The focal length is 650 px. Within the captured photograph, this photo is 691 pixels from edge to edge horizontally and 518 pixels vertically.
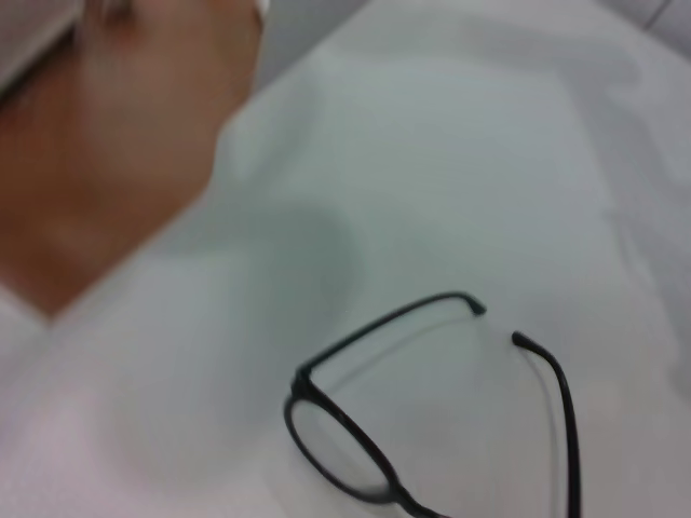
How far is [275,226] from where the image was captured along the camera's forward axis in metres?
0.363

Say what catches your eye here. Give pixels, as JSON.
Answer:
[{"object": "black glasses", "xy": [356, 454]}]

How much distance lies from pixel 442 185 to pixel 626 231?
0.147 meters

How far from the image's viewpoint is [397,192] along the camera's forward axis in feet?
1.343

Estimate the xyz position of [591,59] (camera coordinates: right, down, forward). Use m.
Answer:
(0.202, -0.171, 0.560)

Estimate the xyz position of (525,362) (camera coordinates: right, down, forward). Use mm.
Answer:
(101, 59, 385)

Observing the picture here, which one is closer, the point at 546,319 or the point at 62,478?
the point at 62,478

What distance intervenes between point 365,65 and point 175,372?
0.843 ft

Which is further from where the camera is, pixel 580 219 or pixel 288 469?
pixel 580 219

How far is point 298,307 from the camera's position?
0.345 meters

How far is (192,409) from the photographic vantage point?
301 millimetres

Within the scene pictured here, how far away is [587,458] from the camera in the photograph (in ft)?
1.216

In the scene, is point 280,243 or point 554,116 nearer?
point 280,243

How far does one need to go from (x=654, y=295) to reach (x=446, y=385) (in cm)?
18.7

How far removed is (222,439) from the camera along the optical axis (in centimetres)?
30.0

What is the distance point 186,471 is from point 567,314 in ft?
0.820

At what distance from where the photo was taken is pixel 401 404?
34.1cm

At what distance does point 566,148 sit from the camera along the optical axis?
492 millimetres
